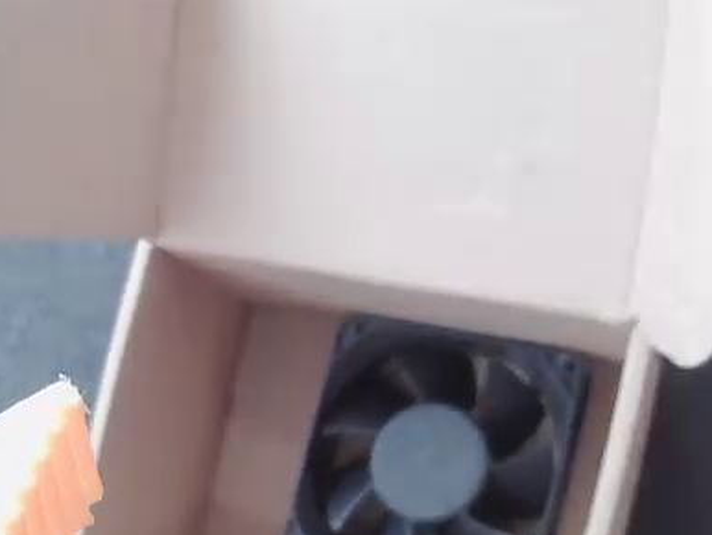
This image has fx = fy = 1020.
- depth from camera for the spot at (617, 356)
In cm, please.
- 35.4cm
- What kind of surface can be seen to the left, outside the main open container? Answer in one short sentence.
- It is a plain blue-grey surface.
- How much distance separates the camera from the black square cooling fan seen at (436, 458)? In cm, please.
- 35.3cm
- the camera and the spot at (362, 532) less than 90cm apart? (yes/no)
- yes
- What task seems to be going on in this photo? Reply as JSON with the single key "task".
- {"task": "packing a fan into a cardboard box or taking it out"}
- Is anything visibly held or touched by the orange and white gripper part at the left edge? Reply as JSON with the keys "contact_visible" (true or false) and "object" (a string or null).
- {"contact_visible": false, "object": null}
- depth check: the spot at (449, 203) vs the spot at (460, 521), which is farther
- the spot at (460, 521)
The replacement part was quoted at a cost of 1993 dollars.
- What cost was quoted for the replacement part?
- 1993 dollars
